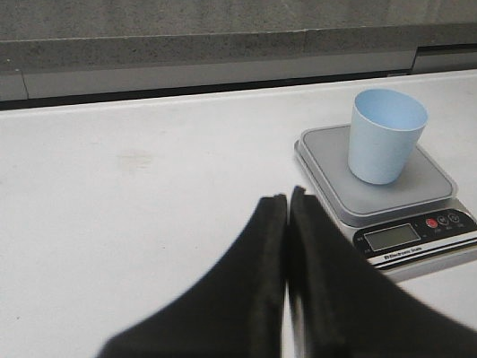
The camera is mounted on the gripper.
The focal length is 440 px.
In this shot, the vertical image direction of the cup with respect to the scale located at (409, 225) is up.
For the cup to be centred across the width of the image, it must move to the left.
